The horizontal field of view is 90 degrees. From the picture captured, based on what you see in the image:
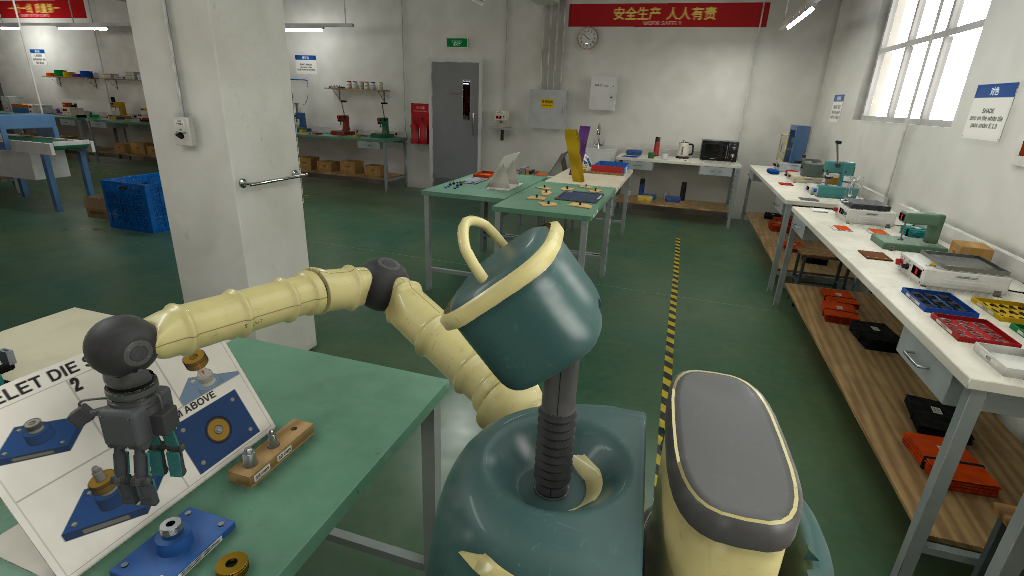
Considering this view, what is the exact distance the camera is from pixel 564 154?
5901mm

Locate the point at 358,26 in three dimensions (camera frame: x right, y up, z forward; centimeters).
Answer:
(-246.9, 420.6, 831.1)

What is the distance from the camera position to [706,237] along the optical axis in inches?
250.62

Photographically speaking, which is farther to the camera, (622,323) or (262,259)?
(622,323)

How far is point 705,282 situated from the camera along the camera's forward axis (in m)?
4.741

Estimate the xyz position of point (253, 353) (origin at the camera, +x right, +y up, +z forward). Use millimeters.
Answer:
(-721, -183, 1441)

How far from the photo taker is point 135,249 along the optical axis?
497.6 centimetres

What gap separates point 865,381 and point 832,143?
4220 mm

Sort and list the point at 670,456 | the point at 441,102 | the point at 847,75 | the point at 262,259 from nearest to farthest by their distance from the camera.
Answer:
the point at 670,456 < the point at 262,259 < the point at 847,75 < the point at 441,102

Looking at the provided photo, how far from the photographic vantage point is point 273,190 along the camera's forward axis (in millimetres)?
2722

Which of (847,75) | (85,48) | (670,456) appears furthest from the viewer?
(85,48)

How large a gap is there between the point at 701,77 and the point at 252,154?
6341 mm

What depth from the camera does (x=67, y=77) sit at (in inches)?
401.84

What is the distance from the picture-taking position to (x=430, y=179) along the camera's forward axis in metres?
8.645

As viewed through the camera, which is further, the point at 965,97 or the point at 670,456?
the point at 965,97

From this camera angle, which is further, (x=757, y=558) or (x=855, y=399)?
(x=855, y=399)

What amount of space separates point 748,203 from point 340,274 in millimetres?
7469

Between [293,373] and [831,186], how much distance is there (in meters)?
4.612

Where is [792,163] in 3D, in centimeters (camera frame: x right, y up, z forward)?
(327.6, 145.4, 603.5)

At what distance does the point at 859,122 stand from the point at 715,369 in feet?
11.604

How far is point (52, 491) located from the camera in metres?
0.778

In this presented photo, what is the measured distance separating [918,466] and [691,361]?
4.389 feet

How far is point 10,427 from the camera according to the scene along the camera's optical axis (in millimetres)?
762
